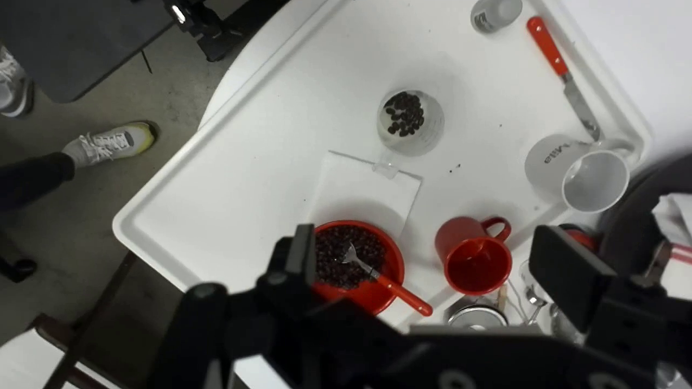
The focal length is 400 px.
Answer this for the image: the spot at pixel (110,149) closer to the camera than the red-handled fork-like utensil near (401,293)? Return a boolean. False
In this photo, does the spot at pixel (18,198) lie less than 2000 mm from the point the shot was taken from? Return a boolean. True
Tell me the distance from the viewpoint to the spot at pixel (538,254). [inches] The spot at pixel (538,254) lies at roughly 6.0 in from the camera.
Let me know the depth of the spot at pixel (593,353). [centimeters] From where the picture was taken, the spot at pixel (593,353) is about 8.1 cm away.
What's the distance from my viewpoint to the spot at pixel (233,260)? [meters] The camera is separated from the spot at pixel (233,260) by 0.631 m.
